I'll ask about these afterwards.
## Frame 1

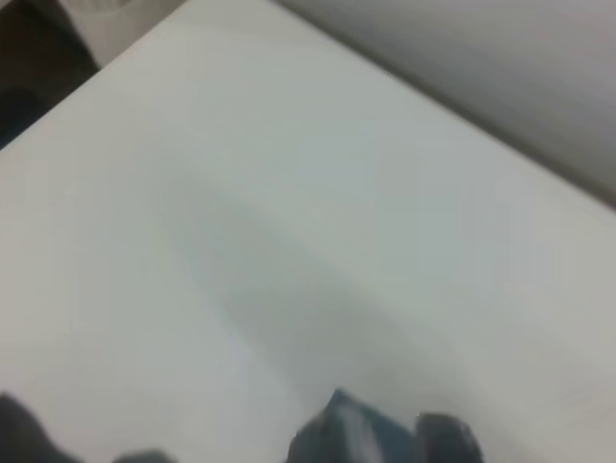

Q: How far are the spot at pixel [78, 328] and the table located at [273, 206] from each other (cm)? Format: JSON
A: {"answer_cm": 18.4}
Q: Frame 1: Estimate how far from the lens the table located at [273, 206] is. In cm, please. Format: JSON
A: {"answer_cm": 62.1}
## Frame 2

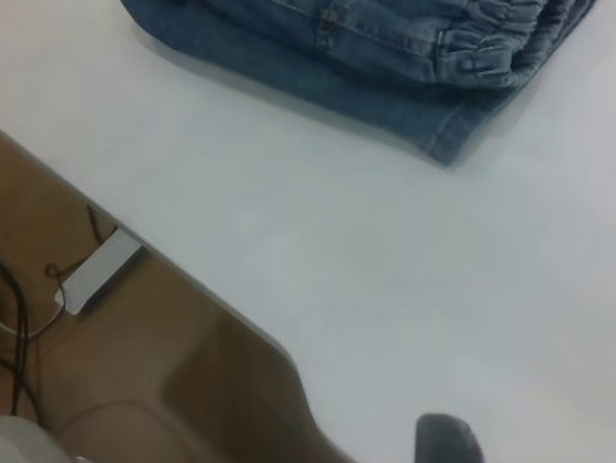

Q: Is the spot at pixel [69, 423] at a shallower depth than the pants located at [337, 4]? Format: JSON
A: {"answer": false}
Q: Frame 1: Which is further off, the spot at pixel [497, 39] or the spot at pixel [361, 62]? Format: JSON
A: {"answer": "spot at pixel [361, 62]"}
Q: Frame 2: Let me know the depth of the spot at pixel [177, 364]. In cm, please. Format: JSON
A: {"answer_cm": 145.9}
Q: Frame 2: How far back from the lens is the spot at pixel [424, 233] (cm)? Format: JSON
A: {"answer_cm": 45.3}
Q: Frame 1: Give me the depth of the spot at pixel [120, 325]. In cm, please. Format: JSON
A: {"answer_cm": 59.7}
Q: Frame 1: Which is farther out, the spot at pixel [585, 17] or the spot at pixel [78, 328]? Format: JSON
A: {"answer": "spot at pixel [78, 328]"}
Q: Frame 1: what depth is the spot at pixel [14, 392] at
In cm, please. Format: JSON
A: {"answer_cm": 59.3}
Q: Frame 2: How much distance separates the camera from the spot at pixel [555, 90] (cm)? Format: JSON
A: {"answer_cm": 49.2}
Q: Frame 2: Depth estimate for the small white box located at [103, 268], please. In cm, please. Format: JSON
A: {"answer_cm": 154.2}
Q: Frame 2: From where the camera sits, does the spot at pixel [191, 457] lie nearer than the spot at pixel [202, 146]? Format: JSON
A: {"answer": false}
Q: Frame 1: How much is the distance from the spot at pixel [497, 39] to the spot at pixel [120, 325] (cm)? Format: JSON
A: {"answer_cm": 36.2}
